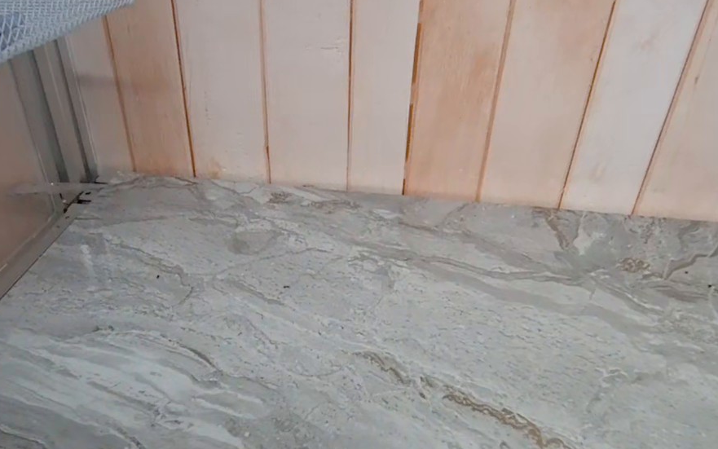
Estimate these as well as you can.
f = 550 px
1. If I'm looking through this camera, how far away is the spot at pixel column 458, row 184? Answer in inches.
Approximately 19.2 inches
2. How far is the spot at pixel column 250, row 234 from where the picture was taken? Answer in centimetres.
Approximately 39.4 centimetres
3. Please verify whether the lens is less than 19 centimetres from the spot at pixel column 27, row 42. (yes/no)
No
